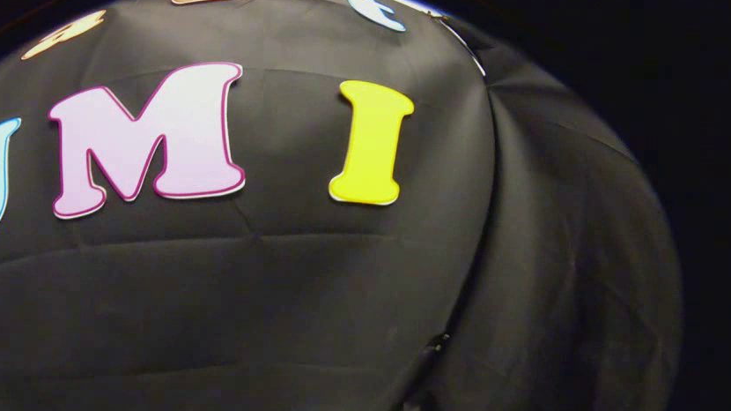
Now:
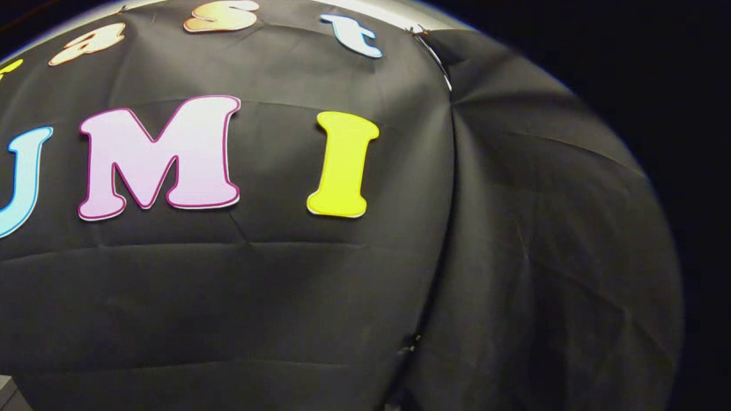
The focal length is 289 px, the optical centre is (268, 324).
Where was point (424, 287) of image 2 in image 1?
[456, 285]
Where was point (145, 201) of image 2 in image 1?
[129, 192]
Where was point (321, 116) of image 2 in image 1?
[345, 86]
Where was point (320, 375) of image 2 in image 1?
[337, 380]
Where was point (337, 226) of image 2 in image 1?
[364, 215]
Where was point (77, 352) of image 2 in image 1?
[70, 361]
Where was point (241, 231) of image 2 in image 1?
[248, 223]
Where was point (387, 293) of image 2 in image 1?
[415, 292]
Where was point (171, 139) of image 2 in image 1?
[156, 116]
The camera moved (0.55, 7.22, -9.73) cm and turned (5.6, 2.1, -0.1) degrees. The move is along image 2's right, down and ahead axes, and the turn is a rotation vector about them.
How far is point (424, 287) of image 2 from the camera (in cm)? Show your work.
Match in image 1: (456, 285)
Lens distortion: too large to triangulate
Depth by eye ~ 74.4 cm
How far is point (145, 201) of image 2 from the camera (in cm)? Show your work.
Match in image 1: (129, 192)
Lens distortion: too large to triangulate
Depth by eye ~ 52.4 cm
